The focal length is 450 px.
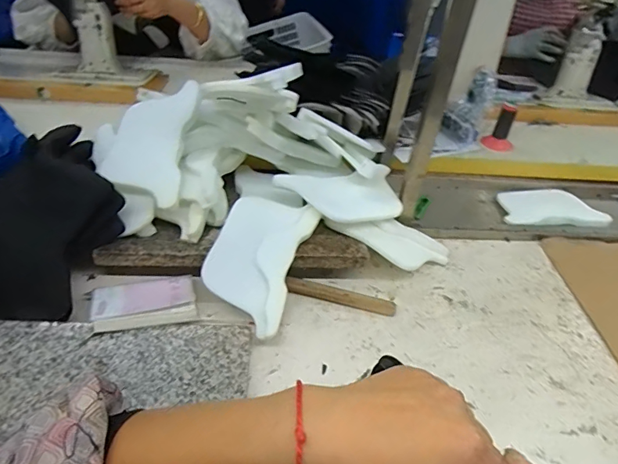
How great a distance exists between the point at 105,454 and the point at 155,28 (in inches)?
48.23

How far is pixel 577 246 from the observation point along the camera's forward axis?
32.14 inches

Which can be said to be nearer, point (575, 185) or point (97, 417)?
point (97, 417)

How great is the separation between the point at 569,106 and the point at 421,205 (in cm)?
58.1

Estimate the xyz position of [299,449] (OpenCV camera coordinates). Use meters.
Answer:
(-0.004, 0.108, 0.225)

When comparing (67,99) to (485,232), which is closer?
(485,232)

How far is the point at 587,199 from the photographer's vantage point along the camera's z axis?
946 mm

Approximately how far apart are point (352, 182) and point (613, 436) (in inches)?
19.16

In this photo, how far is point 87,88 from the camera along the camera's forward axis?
3.193ft

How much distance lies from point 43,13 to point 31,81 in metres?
0.34

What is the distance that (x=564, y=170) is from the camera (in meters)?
0.97

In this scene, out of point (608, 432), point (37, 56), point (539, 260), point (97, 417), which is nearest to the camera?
point (97, 417)

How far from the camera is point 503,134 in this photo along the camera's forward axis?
3.172 ft

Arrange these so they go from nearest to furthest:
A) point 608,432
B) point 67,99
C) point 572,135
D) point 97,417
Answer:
point 97,417, point 608,432, point 67,99, point 572,135

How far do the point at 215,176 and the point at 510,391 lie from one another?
0.51 metres

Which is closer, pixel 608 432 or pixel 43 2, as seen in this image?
pixel 608 432

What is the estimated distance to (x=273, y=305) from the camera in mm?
594

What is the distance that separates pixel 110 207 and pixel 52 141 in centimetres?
14.2

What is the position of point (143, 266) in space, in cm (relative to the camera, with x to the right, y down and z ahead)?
(-23.5, 4.8, 64.1)

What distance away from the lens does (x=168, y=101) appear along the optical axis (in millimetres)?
735

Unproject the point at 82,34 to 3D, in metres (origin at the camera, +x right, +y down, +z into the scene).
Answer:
(-0.496, -0.432, 0.989)

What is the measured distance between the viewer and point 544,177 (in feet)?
3.20

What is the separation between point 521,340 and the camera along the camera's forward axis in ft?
2.11
